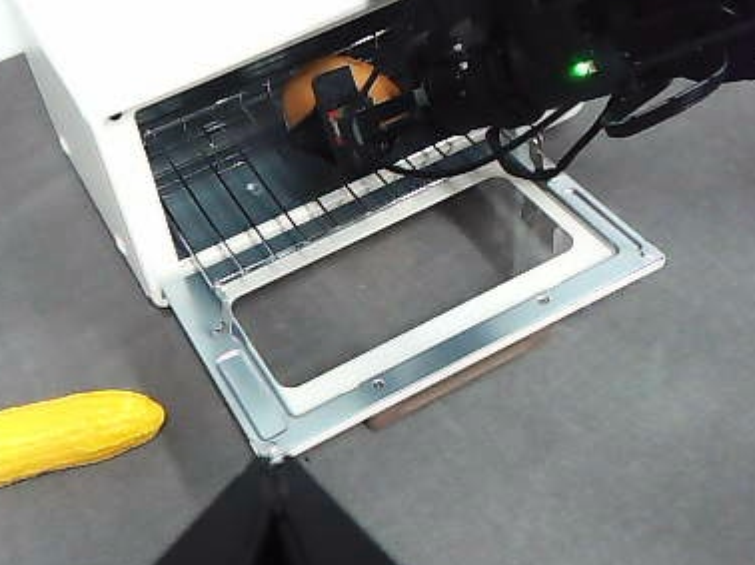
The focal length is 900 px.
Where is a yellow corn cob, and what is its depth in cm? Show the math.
Position in the image: (6, 446)
Edges: (46, 399), (63, 467)
Size in the image = √((63 - 46)² + (467 - 399)²) = 70 px
Physical size ≈ 4.4 cm
Distance = focal length × physical size / size in the image = 900 × 4.4 / 70 = 56.6 cm
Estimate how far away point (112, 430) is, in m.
0.57
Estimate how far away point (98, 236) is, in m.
0.71
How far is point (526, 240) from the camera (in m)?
0.66
